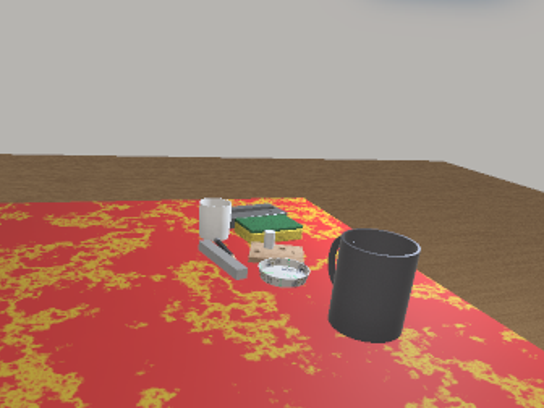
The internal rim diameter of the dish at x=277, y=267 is 7.2 cm.
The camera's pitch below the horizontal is 16°.
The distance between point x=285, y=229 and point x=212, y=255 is 16.1 cm.
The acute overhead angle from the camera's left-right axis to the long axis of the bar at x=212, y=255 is 56°.
